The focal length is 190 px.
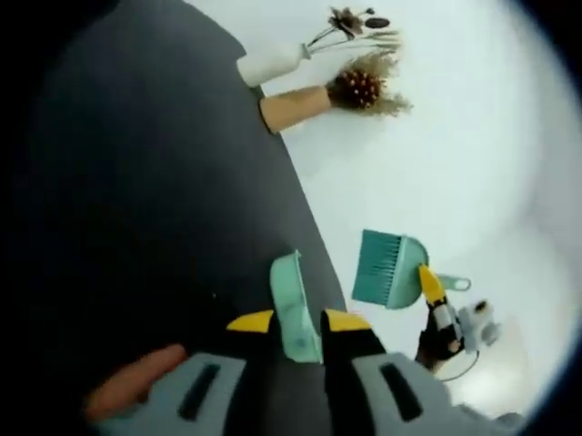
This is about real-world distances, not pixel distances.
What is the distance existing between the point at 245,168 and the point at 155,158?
126mm

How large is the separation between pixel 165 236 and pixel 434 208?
83.8 centimetres

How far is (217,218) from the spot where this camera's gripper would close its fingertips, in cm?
7.7

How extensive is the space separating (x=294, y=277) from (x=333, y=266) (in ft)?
2.258

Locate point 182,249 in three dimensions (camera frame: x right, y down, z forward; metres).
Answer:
(-0.063, 0.016, 0.087)

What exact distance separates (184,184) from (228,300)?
0.079 m

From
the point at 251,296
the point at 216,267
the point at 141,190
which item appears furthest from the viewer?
the point at 251,296

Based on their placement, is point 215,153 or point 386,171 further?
point 386,171

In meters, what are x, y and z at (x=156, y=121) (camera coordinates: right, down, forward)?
(-0.086, -0.060, 0.079)

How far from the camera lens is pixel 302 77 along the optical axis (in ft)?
1.337

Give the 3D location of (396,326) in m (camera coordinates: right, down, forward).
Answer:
(0.465, 0.514, 0.734)

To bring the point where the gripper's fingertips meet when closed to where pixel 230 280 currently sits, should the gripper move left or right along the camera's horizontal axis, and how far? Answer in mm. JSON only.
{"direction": "left", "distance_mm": 45}

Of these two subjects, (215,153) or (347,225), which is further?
(347,225)

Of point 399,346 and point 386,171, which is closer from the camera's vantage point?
point 386,171

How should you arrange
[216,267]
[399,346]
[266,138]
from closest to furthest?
[216,267] < [266,138] < [399,346]

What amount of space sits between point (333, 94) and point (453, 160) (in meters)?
0.541

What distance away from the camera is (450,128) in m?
0.450

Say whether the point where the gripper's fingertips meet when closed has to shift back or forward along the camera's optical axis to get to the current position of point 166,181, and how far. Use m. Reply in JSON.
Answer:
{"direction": "back", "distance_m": 0.039}

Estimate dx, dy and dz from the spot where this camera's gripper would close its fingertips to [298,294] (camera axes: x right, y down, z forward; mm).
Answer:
(2, 16, 36)

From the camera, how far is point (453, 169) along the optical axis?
0.537 meters

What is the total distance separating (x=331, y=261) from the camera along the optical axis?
0.804 meters

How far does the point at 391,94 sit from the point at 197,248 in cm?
53.8

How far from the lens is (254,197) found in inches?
8.10

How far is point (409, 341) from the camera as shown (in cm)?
64.6

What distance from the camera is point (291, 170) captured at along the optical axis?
49.4 centimetres

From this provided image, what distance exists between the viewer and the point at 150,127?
74 mm

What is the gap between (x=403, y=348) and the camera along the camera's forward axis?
64.7 cm
